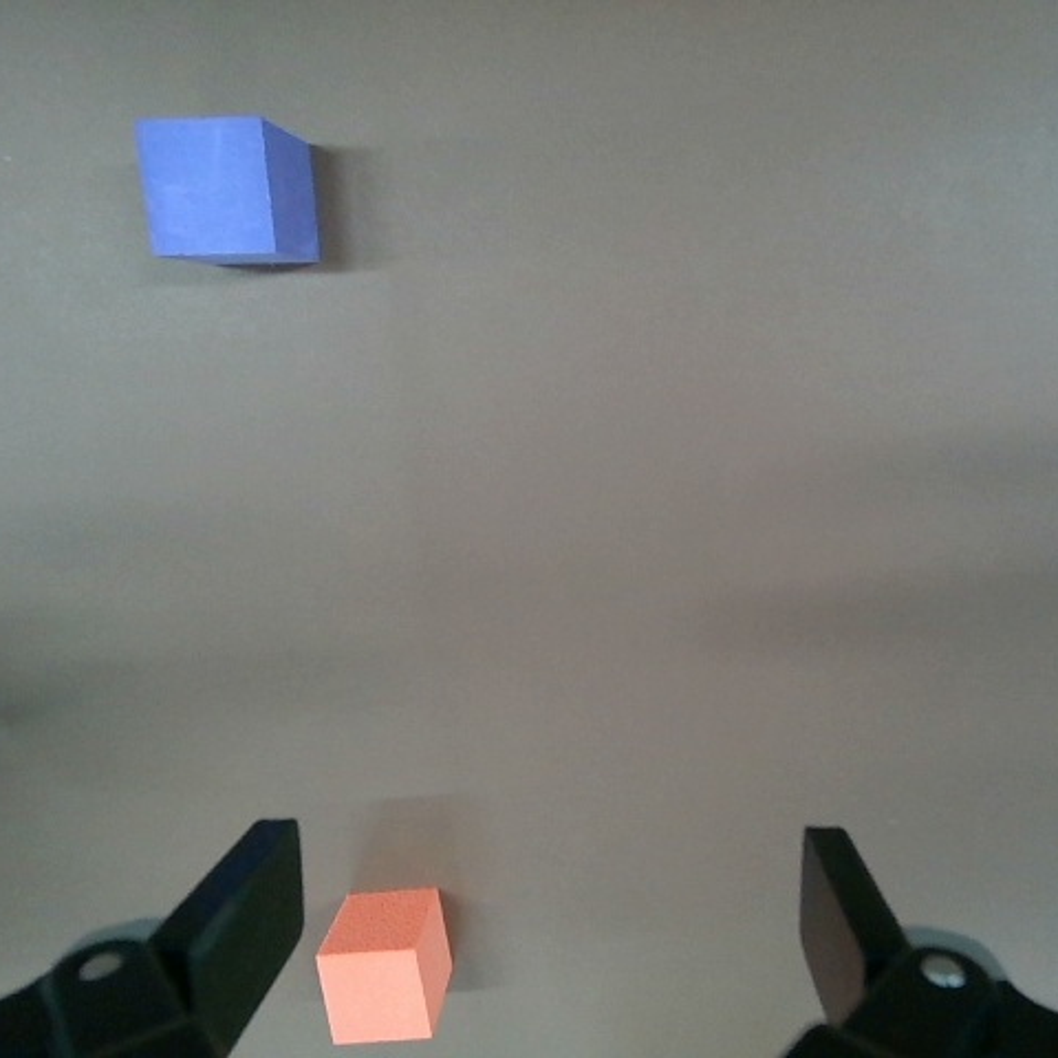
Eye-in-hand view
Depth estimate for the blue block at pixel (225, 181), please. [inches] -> 15.5 inches
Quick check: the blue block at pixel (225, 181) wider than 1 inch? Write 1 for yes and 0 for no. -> 1
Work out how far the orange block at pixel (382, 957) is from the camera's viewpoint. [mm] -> 497 millimetres
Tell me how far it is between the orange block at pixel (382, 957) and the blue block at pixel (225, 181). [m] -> 0.428 metres
